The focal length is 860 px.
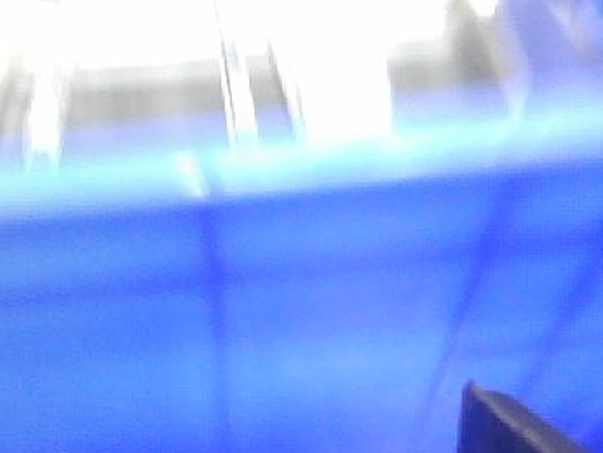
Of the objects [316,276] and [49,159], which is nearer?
[49,159]

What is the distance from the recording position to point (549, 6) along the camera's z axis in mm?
466

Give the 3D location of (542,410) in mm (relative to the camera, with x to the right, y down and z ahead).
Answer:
(80, 62, 300)

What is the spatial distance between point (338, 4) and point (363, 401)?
0.297 meters

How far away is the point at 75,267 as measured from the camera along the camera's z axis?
0.201 m

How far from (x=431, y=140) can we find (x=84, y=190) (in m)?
0.079

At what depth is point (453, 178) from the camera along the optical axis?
198 millimetres

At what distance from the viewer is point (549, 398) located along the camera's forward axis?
0.293 meters

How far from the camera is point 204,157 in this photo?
7.58 inches

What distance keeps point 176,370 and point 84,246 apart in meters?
0.064

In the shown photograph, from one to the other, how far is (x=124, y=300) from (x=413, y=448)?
14.0 centimetres

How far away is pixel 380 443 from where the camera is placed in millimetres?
304

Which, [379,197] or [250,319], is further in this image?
[250,319]

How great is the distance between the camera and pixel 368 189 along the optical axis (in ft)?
0.643

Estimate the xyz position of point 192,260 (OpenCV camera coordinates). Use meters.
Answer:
(-0.026, 0.008, 0.205)

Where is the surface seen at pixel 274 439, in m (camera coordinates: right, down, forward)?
(-0.009, 0.072, 0.291)

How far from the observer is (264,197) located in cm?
19.3

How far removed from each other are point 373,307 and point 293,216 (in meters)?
0.048

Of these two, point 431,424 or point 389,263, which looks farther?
point 431,424

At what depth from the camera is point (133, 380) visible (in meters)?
0.246

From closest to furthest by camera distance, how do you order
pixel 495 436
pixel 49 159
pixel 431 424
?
pixel 495 436 → pixel 49 159 → pixel 431 424

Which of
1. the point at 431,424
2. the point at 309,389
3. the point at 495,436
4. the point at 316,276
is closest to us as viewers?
the point at 495,436

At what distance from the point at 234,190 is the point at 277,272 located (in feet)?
0.108
